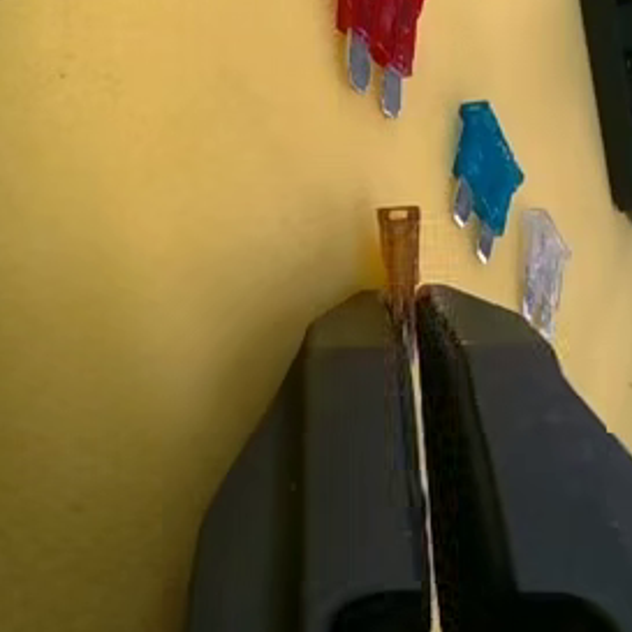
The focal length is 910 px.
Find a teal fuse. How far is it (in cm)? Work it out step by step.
Location: (487, 177)
Endpoints: (487, 103), (487, 260)
Span in pixels = 260 − 103 = 157 px
Real span ≈ 2.4 cm
Distance = focal length × real span / span in pixels = 910 × 2.4 / 157 = 13.9 cm
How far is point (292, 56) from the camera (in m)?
0.10
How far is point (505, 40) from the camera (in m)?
0.16
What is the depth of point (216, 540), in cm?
6.6
